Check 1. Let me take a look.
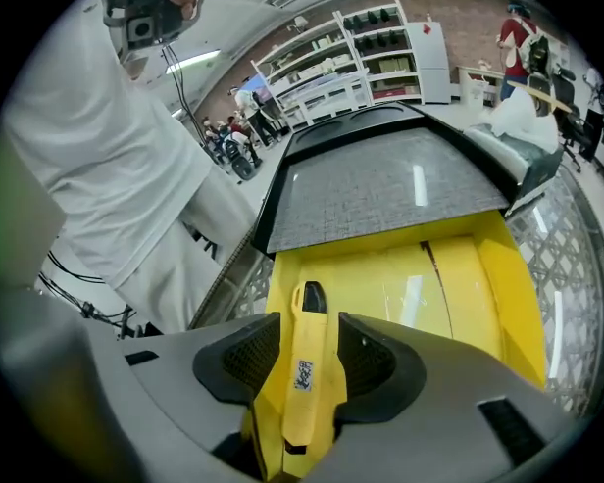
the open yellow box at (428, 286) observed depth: 0.101m
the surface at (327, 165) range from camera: 0.166m
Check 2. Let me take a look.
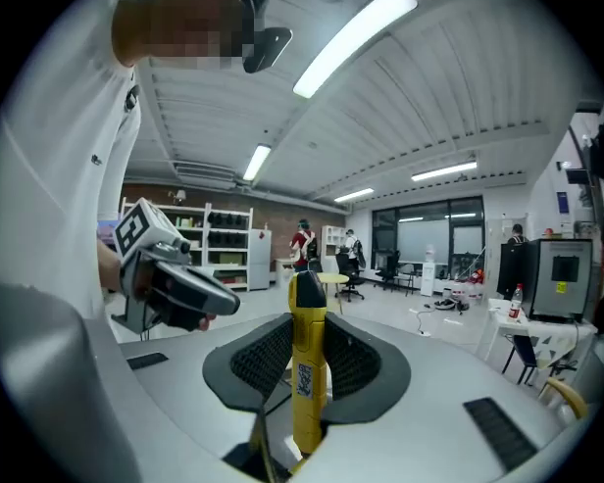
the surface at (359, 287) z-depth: 3.979m
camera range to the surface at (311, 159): 2.737m
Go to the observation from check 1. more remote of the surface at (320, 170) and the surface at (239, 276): the surface at (239, 276)
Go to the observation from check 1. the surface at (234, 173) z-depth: 2.541m
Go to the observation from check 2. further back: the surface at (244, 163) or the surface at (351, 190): the surface at (351, 190)
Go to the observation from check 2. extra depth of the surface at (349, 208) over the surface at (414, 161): 3.352m
